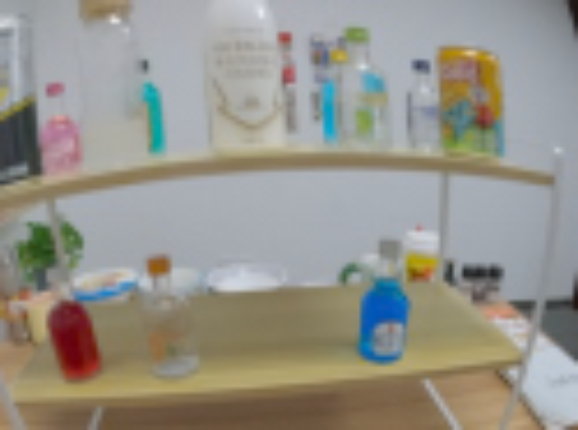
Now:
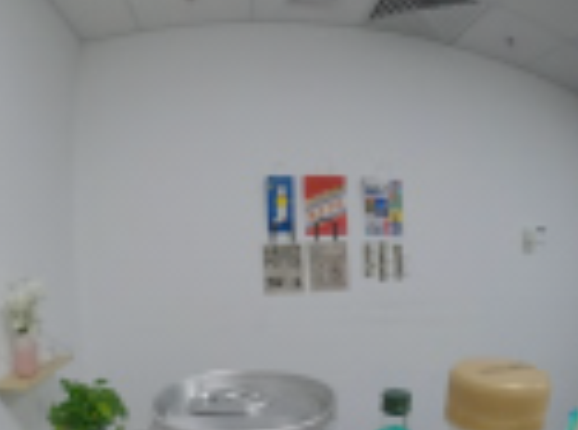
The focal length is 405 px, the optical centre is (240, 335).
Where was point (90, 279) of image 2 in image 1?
hidden
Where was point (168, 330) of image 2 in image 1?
hidden
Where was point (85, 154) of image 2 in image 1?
[47, 37]
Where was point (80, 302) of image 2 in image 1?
hidden
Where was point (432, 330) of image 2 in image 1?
[384, 175]
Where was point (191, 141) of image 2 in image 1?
[144, 12]
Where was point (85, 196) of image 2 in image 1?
[48, 71]
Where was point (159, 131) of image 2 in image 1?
hidden
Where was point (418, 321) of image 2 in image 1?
hidden
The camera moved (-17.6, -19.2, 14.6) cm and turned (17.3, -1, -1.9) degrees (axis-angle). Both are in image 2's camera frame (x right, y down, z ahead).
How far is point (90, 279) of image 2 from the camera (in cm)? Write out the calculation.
In image 1: hidden, so can't triangulate
Depth ≈ 190.1 cm
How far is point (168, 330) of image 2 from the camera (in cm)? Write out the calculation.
In image 1: hidden, so can't triangulate
Depth ≈ 194.8 cm
